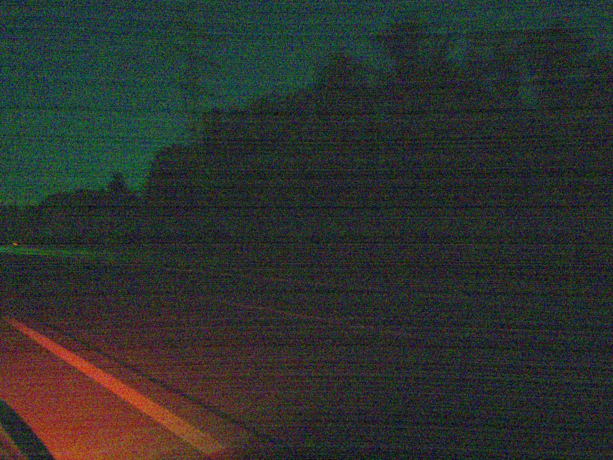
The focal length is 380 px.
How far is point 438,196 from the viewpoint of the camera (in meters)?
37.5

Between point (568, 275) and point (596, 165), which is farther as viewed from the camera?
point (596, 165)

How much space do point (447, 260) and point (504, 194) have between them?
27285 millimetres

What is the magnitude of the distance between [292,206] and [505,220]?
2380 cm

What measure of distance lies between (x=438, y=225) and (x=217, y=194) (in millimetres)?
29487

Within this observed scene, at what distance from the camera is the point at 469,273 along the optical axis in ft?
31.6

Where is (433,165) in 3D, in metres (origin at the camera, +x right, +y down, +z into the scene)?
(12.66, -6.23, 37.97)

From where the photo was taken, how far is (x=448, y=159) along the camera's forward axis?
3322cm

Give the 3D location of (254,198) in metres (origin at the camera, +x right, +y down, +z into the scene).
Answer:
(-7.06, -4.20, 52.72)

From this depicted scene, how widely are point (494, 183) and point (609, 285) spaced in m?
29.9

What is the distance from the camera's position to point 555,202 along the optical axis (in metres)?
28.2

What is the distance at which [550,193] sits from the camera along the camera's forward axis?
29330 millimetres

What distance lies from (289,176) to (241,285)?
30131mm

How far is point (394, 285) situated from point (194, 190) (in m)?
53.7

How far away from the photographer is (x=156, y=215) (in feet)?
224

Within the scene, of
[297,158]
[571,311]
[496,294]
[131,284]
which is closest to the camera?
[571,311]

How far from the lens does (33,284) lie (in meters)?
13.2

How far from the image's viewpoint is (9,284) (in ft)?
42.7

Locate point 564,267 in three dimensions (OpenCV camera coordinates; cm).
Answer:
(561, 79, 819)

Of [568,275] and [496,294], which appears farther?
[496,294]

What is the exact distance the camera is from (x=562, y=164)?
2976cm

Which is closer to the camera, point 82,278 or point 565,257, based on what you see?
point 565,257

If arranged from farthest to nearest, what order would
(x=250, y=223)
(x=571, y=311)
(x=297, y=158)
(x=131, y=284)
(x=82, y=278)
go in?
1. (x=250, y=223)
2. (x=297, y=158)
3. (x=82, y=278)
4. (x=131, y=284)
5. (x=571, y=311)
